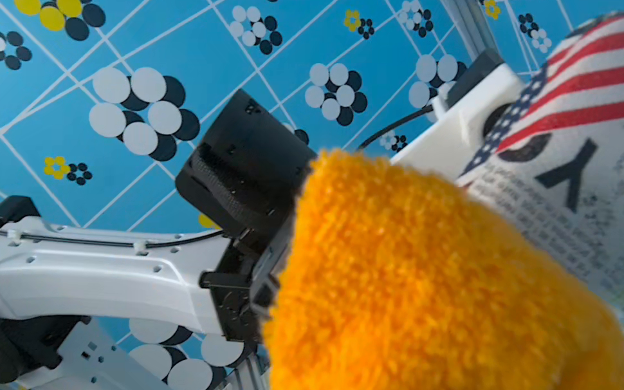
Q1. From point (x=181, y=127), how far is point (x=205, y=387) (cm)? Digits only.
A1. 44.2

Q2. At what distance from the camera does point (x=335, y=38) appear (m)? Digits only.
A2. 0.796

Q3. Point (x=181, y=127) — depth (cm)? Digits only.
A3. 76.3

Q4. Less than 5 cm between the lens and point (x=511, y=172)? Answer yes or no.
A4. no

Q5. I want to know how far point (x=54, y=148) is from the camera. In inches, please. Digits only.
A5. 28.5

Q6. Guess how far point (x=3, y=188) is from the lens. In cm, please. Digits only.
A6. 71.7

